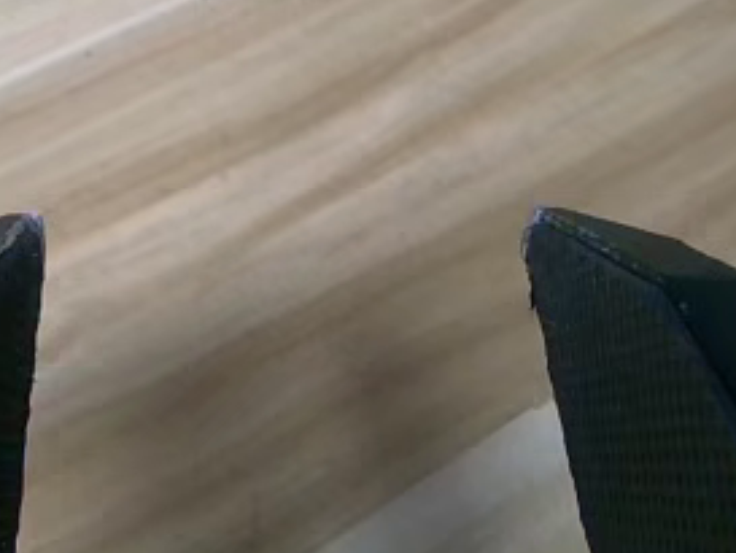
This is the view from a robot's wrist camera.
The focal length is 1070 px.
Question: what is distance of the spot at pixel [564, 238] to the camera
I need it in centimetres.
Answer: 10 cm.

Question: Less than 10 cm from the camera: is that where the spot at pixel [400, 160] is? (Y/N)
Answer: N.

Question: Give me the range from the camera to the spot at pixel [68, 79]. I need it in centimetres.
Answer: 24 cm.

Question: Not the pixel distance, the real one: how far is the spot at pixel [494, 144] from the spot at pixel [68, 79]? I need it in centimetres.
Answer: 10 cm.

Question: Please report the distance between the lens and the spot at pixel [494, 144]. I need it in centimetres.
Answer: 22 cm.

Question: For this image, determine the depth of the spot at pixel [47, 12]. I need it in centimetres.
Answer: 26 cm.

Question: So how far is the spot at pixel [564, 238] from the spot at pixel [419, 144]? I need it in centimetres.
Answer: 12 cm.

